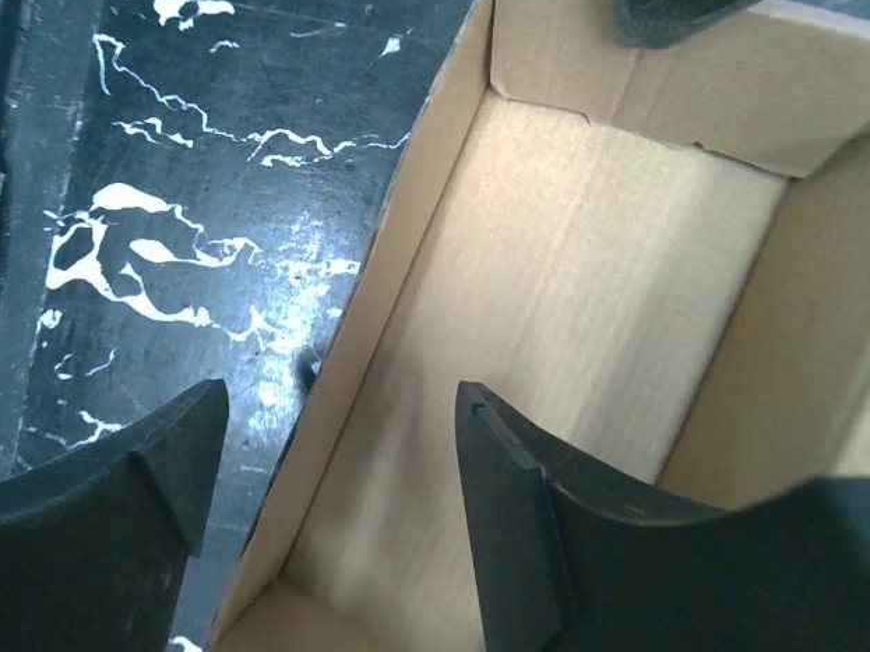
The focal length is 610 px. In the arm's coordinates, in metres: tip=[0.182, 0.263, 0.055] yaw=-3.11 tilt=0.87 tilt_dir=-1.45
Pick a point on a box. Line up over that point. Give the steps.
Box: at (665, 257)
Going straight down, the gripper lands at: (349, 383)
Gap right in the image ≈ 0.089 m
Gap up in the image ≈ 0.035 m
Image right, in the arm's axes = (cos(yaw), sin(yaw)) = (cos(-3.11), sin(-3.11)) = (-1.000, -0.032)
Image up, in the arm's axes = (-sin(yaw), cos(yaw)) = (0.032, -1.000)
Move = gap right × image right + gap up × image up = 0.089 × (-1.000, -0.032) + 0.035 × (0.032, -1.000) = (-0.088, -0.038) m
New position = tip + move = (0.182, 0.263) + (-0.088, -0.038) = (0.094, 0.225) m
Length of the move = √((-0.088)² + (-0.038)²) = 0.096 m
Lined up to begin with (within 0.02 m)? 0.096 ≥ 0.02, so no
